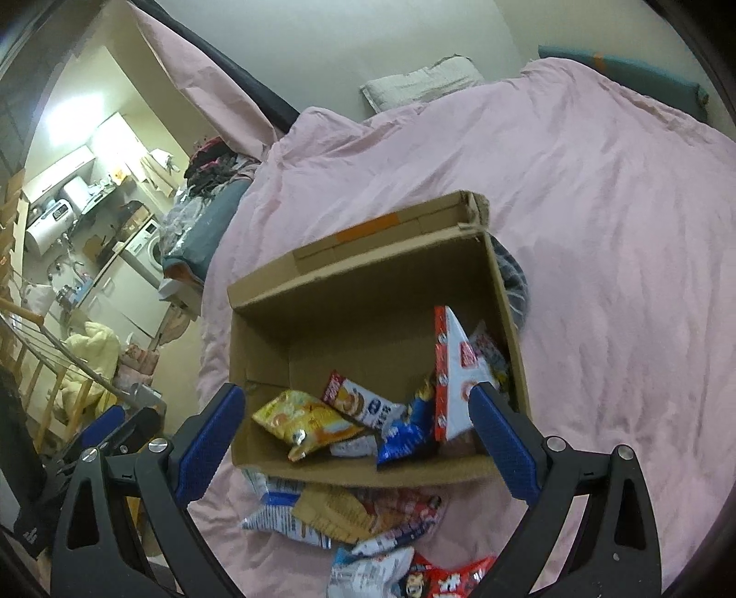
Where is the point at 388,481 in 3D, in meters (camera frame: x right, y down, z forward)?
(0.025, 0.133, 0.185)

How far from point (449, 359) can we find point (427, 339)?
0.092 m

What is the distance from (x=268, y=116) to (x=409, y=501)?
1.325 metres

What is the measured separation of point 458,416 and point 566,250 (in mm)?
272

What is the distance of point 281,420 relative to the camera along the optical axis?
280 mm

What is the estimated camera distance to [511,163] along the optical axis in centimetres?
44.8

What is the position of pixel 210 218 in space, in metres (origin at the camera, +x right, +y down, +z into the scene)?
(-0.366, -0.218, 0.620)

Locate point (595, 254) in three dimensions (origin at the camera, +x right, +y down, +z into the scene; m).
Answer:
(0.305, -0.066, 0.262)

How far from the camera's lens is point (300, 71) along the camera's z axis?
3.642ft

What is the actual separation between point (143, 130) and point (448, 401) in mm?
3542

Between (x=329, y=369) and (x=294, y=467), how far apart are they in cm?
12.9

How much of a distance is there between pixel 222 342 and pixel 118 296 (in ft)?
7.488

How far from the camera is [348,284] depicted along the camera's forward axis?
0.893 ft

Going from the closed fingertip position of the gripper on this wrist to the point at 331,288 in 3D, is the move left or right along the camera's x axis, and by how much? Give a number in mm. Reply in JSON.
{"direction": "left", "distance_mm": 25}

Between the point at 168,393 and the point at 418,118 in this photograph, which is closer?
the point at 418,118

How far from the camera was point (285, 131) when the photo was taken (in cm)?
103.8

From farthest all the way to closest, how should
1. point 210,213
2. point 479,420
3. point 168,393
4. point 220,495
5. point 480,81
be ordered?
point 168,393, point 480,81, point 210,213, point 220,495, point 479,420

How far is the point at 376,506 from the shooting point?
232mm

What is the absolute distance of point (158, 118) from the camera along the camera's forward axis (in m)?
1.157

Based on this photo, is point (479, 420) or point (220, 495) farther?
point (220, 495)

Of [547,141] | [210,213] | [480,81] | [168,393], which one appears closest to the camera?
[547,141]

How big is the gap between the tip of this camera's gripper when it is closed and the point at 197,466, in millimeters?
81

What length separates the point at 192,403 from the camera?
131.7cm

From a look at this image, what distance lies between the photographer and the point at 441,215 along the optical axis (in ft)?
1.213

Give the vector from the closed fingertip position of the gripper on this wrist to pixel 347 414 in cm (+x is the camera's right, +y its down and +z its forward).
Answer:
(-1.1, 8.4, 16.9)

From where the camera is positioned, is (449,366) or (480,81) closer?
(449,366)

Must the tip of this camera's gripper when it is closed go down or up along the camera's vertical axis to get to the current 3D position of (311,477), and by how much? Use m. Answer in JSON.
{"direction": "down", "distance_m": 0.112}
